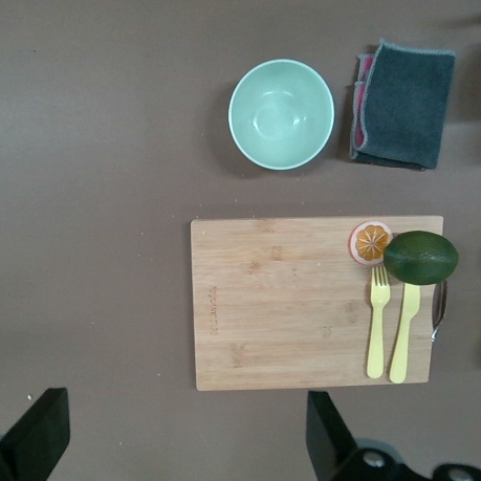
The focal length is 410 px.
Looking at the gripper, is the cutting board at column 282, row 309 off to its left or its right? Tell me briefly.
It's right for the cutting board at column 282, row 309.
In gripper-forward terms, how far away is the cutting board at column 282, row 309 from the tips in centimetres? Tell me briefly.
Approx. 37.8 cm.
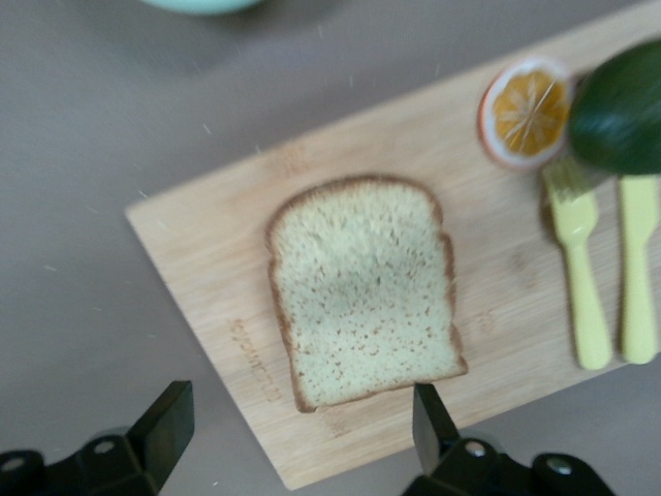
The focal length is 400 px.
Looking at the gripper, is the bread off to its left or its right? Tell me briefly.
It's right for the bread.
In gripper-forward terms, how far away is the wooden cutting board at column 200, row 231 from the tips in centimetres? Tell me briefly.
Approx. 7.8 cm.
